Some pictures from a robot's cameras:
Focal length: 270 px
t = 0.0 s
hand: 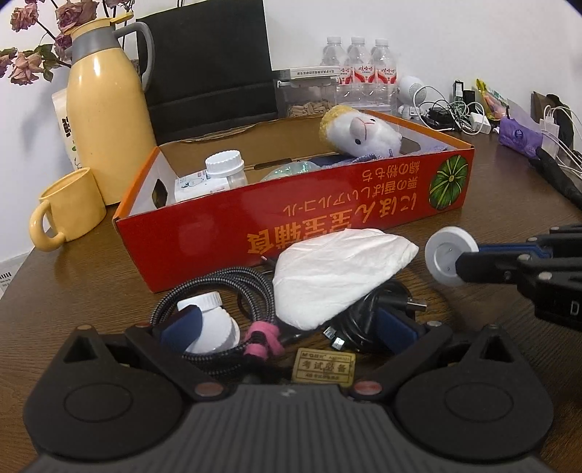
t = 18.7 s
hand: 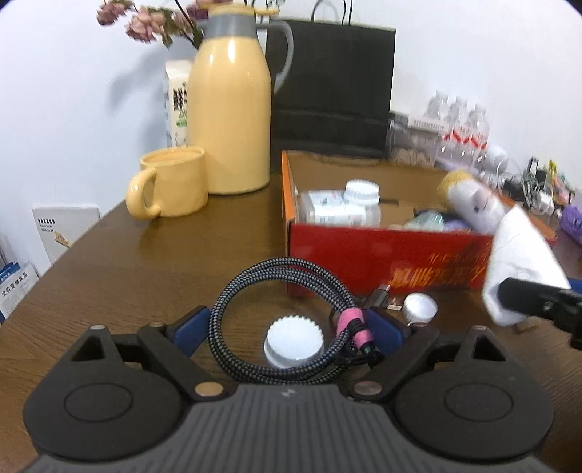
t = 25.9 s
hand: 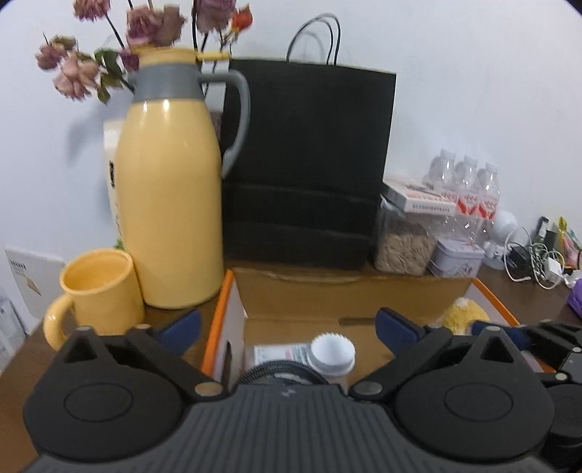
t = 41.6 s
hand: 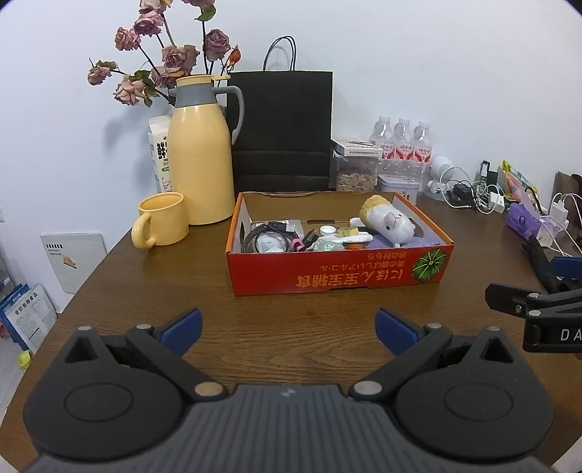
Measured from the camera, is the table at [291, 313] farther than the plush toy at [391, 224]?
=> no
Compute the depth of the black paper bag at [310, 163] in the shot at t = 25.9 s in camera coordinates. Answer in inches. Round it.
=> about 15 inches
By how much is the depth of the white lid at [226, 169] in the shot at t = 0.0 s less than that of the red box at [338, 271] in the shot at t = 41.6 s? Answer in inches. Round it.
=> 4 inches
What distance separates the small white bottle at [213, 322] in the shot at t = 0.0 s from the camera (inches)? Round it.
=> about 6 inches
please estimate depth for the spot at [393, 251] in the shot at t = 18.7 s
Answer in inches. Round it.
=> about 8 inches
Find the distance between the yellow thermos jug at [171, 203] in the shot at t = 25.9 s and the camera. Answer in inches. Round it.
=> about 10 inches
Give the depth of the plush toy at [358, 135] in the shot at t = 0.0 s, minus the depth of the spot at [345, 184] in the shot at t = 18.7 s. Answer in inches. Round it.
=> -6 inches
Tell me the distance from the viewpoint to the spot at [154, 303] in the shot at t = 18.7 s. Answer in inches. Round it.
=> about 8 inches
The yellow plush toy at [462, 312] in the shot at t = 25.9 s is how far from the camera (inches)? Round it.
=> about 9 inches
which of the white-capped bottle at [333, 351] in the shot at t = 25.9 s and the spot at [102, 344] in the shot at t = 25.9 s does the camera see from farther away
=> the white-capped bottle at [333, 351] in the shot at t = 25.9 s
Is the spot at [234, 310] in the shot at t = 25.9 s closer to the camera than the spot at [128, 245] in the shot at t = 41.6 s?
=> yes
